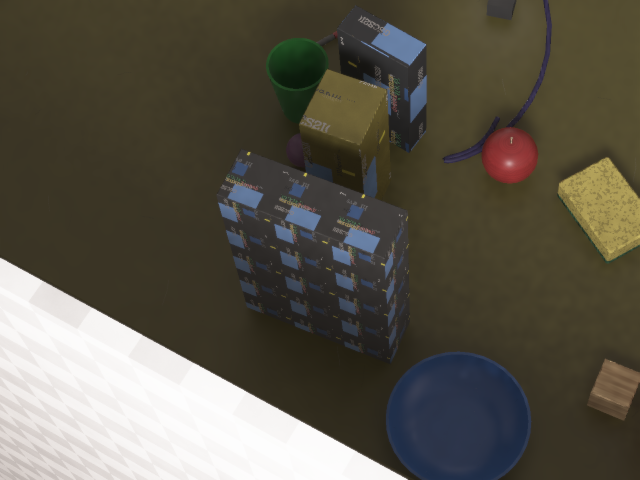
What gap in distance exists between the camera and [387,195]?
1670 mm

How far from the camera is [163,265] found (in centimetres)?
164.9

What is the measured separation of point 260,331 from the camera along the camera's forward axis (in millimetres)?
1607

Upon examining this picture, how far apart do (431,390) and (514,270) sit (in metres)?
0.172

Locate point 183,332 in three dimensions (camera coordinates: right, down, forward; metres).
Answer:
(-0.151, 0.102, 1.612)

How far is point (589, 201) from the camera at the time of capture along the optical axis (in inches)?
63.65

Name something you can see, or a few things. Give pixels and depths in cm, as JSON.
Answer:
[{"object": "box", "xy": [388, 69], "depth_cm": 155.7}, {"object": "block", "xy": [614, 389], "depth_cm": 150.9}]

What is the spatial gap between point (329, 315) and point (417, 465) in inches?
7.09

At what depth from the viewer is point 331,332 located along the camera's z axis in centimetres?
157.2

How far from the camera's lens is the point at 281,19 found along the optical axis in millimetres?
1785

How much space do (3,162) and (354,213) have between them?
54.8 cm

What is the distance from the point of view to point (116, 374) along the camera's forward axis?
116.8 cm

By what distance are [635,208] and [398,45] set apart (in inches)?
12.70

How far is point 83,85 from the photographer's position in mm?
1761

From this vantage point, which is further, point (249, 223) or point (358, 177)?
point (358, 177)

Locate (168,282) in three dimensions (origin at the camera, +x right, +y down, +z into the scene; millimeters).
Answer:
(-170, 48, 1640)

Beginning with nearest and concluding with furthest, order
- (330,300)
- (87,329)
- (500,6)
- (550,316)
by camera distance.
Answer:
1. (87,329)
2. (330,300)
3. (550,316)
4. (500,6)

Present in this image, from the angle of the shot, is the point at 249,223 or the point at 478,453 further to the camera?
the point at 478,453
